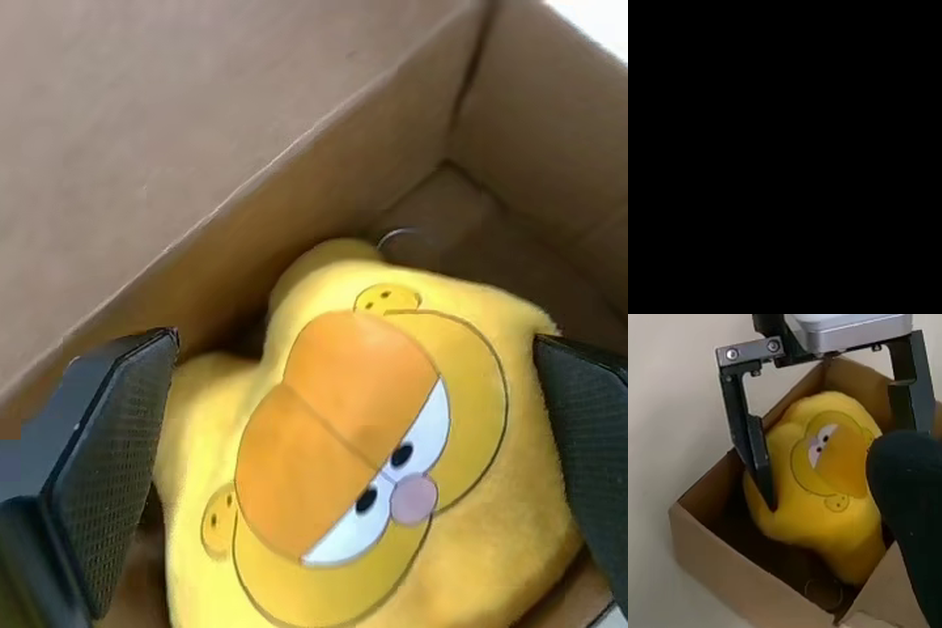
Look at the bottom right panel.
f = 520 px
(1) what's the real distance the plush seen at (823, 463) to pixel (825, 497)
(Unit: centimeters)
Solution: 1.7 cm
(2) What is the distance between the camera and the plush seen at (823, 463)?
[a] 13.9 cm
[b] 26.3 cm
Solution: [b]
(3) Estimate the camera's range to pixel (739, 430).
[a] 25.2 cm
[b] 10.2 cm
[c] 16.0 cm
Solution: [a]
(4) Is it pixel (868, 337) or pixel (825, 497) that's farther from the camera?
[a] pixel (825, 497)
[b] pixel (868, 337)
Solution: [a]
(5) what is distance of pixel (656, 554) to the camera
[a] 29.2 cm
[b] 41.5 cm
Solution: [a]
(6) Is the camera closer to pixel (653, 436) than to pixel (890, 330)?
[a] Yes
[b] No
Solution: [b]
